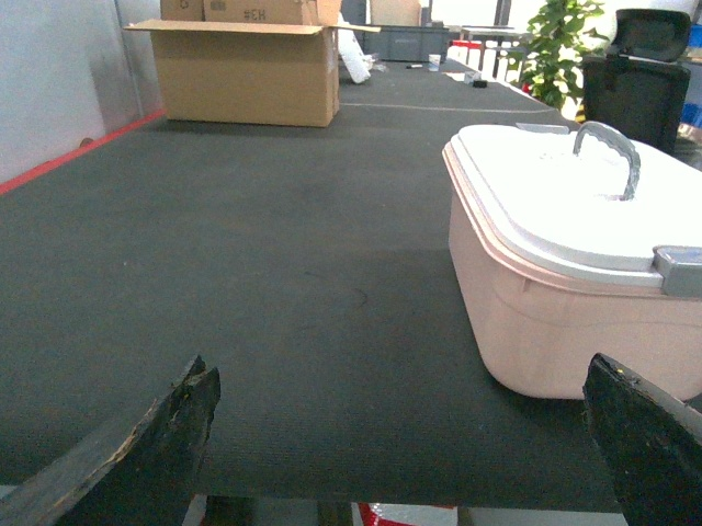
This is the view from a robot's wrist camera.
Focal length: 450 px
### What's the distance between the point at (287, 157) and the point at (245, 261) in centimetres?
45.5

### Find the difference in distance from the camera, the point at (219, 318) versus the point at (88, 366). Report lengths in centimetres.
6.5

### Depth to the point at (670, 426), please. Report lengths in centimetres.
7.5

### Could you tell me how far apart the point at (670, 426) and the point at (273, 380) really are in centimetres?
35.3

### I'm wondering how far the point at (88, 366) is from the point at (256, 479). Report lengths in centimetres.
19.9

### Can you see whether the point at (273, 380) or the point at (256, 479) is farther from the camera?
point at (273, 380)

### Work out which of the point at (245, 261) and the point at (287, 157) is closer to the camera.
point at (245, 261)

